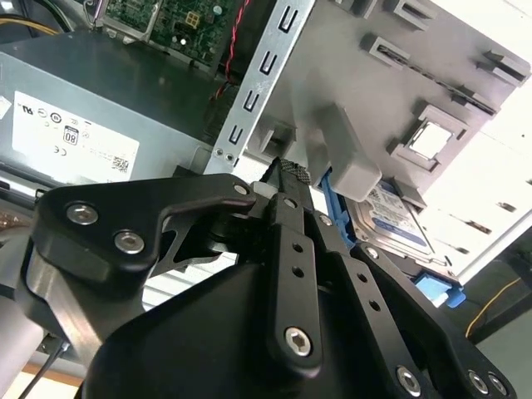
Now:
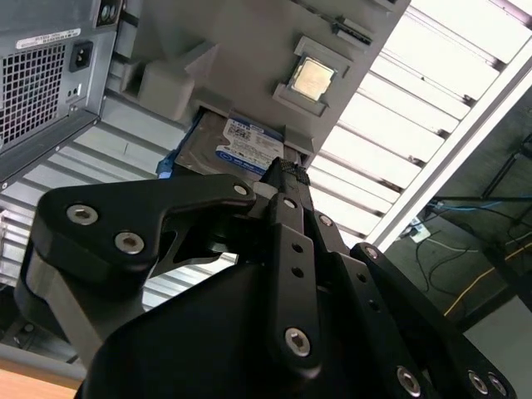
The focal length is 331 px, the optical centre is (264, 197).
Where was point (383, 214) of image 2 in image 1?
[467, 252]
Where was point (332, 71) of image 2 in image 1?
[449, 134]
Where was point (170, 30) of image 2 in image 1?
[303, 95]
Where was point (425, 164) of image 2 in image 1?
[514, 209]
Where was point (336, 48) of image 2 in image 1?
[455, 114]
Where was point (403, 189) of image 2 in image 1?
[490, 231]
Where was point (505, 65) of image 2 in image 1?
out of view
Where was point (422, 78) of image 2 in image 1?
[523, 135]
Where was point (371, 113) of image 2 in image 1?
[473, 166]
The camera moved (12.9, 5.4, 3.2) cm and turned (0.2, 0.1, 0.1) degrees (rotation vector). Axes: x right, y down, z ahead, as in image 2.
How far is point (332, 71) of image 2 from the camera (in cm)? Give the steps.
Same point in image 1: (449, 134)
Lens distortion: small
Without the rotation = (449, 134) rotated by (-0.2, -0.1, -0.1) degrees = (448, 135)
Parallax in x = 448 - 332 = 116 px
Pixels from centre = 448 - 264 = 184 px
Depth = (focal length * move right - pixels from centre * move ahead) / parallax = (331 * 12.9 - 184 * 3.2) / 116 = (4269.9 - 588.8) / 116 = 3681.1 / 116 = 31.7 cm
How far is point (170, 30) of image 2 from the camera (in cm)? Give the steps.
Same point in image 1: (303, 95)
Lens distortion: small
Without the rotation = (303, 95) rotated by (-0.2, -0.1, -0.1) degrees = (302, 96)
Parallax in x = 302 - 170 = 132 px
Pixels from centre = 302 - 264 = 38 px
Depth = (focal length * move right - pixels from centre * move ahead) / parallax = (331 * 12.9 - 38 * 3.2) / 132 = (4269.9 - 121.6) / 132 = 4148.3 / 132 = 31.4 cm
